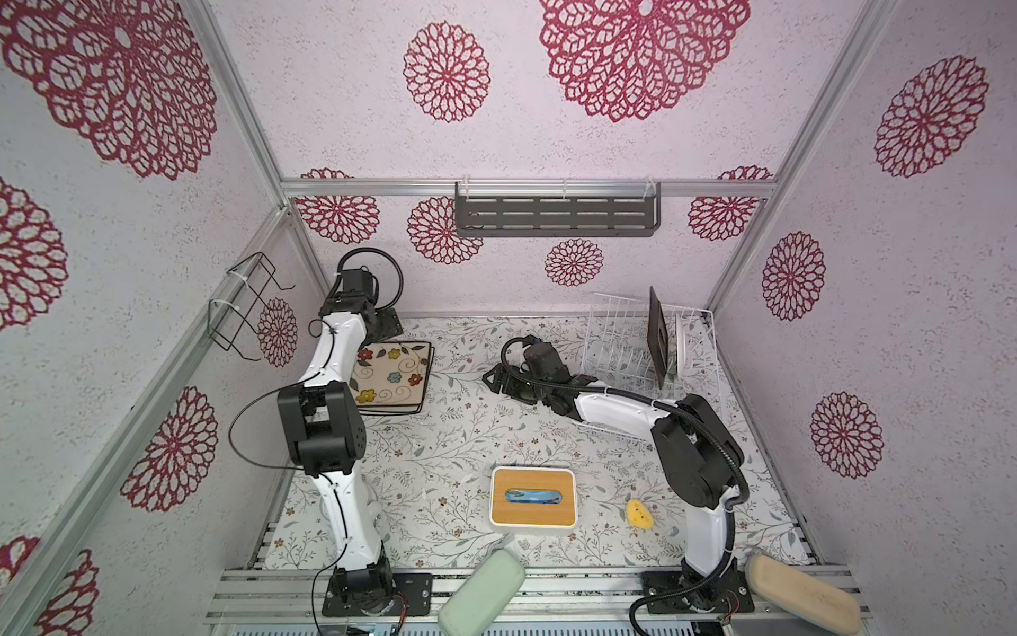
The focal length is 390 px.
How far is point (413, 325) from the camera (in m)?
1.212
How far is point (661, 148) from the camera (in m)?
0.895
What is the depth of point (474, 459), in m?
0.933
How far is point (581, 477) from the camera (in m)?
0.918
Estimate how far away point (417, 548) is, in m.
0.815
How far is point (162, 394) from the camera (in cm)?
60.6
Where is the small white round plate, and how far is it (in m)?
(681, 343), 0.985 m
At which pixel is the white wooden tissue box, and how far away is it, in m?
(520, 497), 0.858 m
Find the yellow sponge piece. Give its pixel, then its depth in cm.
(638, 514), 83.3 cm
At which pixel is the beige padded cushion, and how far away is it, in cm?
(779, 583), 74.8 cm
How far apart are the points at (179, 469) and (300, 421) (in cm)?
32.6
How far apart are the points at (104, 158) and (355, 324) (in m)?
0.392
